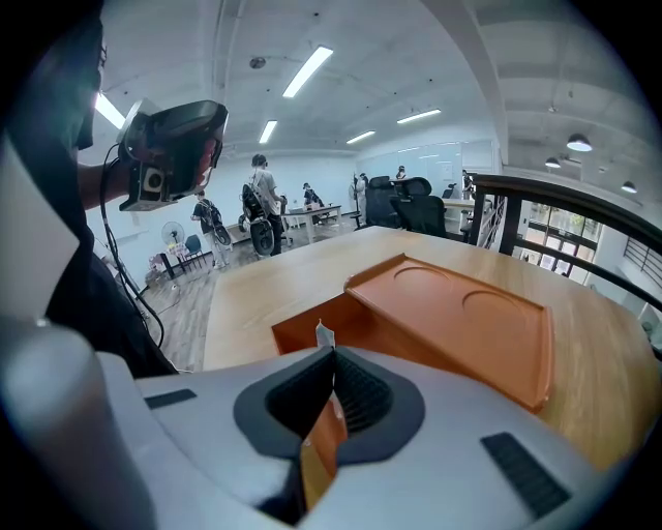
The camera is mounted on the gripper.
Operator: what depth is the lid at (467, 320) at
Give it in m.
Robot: 0.14
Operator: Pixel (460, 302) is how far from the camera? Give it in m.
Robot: 0.16
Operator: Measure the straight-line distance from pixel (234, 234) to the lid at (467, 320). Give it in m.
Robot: 5.49
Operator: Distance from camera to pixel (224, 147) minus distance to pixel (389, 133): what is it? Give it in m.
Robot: -1.00
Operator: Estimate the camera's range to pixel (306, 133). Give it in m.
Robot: 4.20
